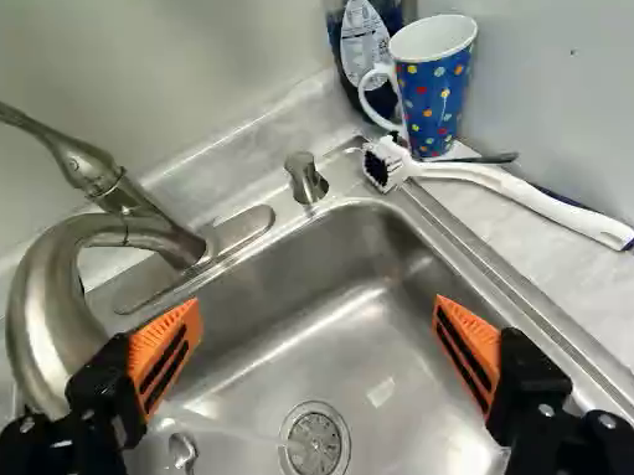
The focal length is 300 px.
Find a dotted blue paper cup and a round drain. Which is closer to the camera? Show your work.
Dotted blue paper cup: pixel (431, 51), depth: about 31.2 cm
Round drain: pixel (315, 458), depth: about 44.1 cm
Depths: 31.2 < 44.1
Closer: dotted blue paper cup
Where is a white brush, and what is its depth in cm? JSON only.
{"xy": [390, 164], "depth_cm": 36.0}
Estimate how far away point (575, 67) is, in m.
0.24
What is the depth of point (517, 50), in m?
0.28
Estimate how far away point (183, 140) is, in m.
0.42
